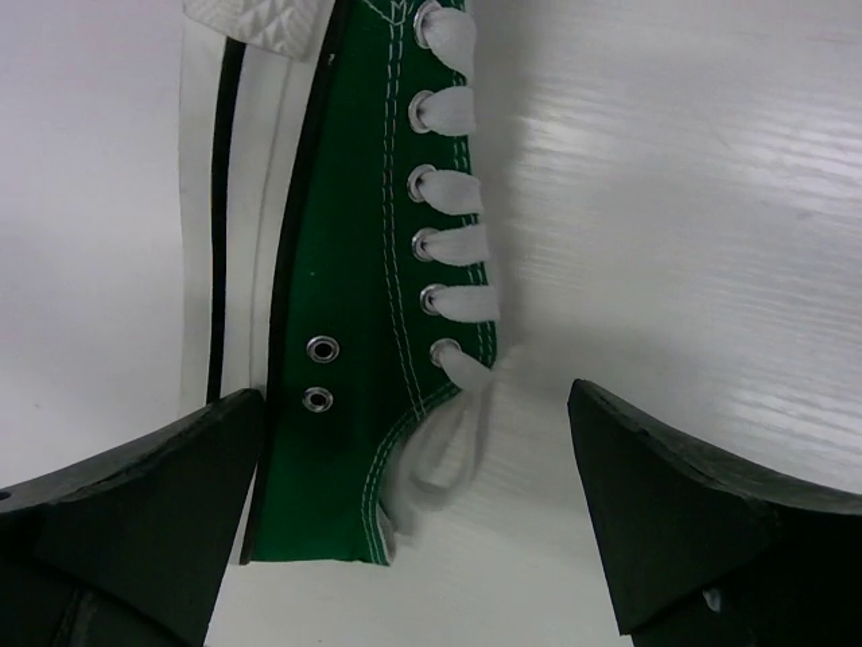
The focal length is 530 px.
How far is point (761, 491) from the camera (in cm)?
7.4
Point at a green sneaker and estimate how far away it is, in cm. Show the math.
Position in the image: (342, 299)
Endpoints: (187, 283), (488, 281)
Apparent size = √((488 − 187)² + (283 − 281)²) = 301 px
Real size ≈ 8.5 cm
Distance = focal length × real size ÷ apparent size = 530 × 8.5 ÷ 301 = 15.0 cm
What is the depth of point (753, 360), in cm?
16.2
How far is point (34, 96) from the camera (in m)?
0.23
